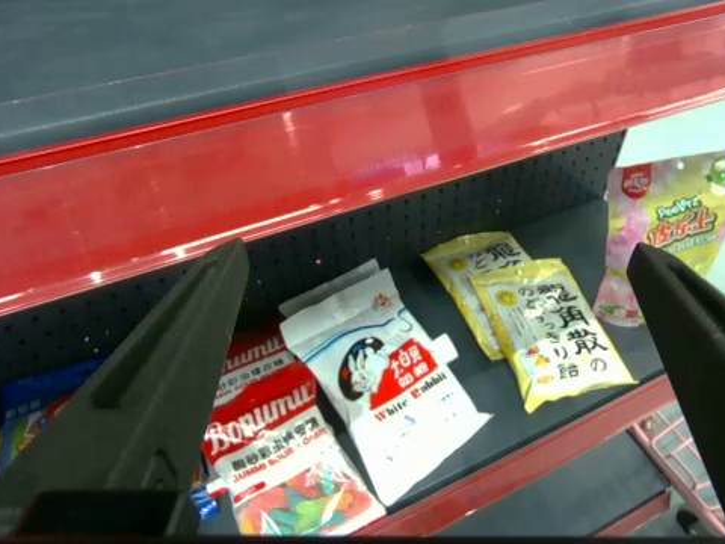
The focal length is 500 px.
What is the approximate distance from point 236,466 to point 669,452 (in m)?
0.799

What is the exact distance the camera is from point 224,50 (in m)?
0.182

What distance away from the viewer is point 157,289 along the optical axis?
1.870 feet

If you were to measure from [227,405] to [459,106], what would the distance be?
0.429 m

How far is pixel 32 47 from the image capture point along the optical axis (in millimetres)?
198

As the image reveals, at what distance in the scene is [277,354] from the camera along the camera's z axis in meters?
0.560

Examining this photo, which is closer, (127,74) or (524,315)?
(127,74)

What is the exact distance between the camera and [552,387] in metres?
0.519

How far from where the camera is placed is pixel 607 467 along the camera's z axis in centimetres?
84.5

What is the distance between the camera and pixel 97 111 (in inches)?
5.98

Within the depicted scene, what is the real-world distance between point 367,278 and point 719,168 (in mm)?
407

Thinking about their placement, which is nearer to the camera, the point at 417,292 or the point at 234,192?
the point at 234,192

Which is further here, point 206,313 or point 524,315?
point 524,315

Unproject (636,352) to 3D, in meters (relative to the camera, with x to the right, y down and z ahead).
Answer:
(0.327, 0.097, 0.558)

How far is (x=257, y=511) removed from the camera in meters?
0.457

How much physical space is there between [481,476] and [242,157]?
17.52 inches

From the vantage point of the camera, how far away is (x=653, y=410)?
0.547m

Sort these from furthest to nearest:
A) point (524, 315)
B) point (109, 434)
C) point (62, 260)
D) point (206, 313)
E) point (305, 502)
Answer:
point (524, 315), point (305, 502), point (62, 260), point (206, 313), point (109, 434)

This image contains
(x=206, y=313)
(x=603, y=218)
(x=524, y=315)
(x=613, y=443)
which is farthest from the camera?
(x=613, y=443)

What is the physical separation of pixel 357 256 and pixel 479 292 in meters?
0.164

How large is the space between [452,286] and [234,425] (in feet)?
1.016

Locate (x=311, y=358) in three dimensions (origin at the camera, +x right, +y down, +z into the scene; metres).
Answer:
(-0.053, 0.093, 0.532)

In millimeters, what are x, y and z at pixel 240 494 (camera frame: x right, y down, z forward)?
(-112, 207, 461)
